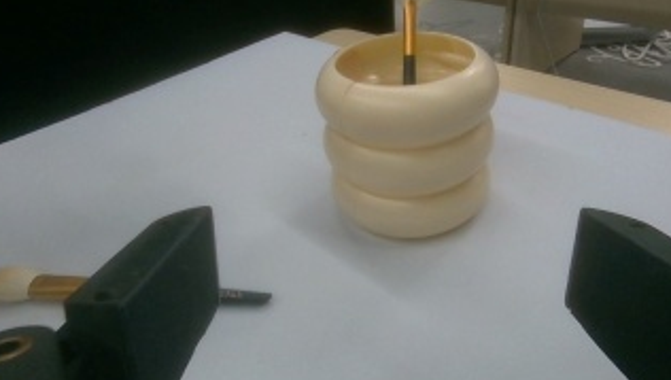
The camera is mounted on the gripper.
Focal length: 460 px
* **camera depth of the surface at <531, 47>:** 1.66 metres
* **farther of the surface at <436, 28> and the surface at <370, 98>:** the surface at <436, 28>
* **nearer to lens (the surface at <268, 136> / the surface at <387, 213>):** the surface at <387, 213>
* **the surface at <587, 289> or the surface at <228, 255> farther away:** the surface at <228, 255>
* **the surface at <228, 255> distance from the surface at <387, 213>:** 0.10 metres
